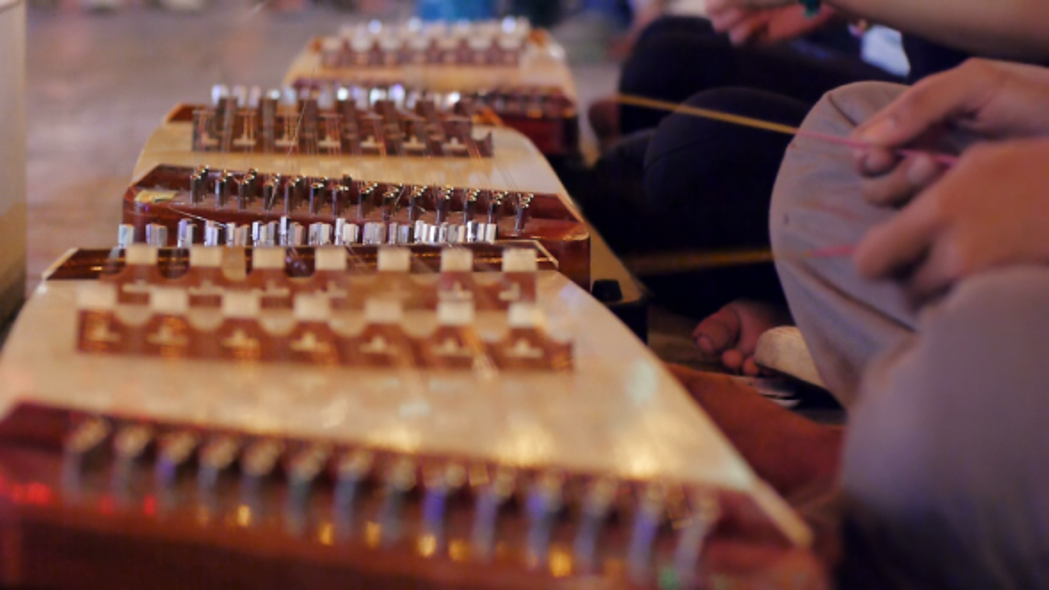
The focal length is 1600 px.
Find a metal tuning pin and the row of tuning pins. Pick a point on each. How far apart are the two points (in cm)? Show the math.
Metal tuning pin: pixel (644, 534), depth ≈ 71.8 cm
Row of tuning pins: pixel (399, 487), depth ≈ 73.0 cm
Offset across the image ≈ 11.2 cm
Depth offset = 73.0 - 71.8 = 1.2 cm
Straight-line distance = √(offset across the image² + depth offset²) = √(11.2² + 1.2²) = 11.3 cm
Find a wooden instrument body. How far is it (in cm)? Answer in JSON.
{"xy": [379, 169], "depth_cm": 120.9}
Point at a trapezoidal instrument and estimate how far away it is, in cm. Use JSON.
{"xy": [345, 176], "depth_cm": 114.2}
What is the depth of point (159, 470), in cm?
73.9
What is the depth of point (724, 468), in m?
0.750
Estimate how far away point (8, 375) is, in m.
0.792
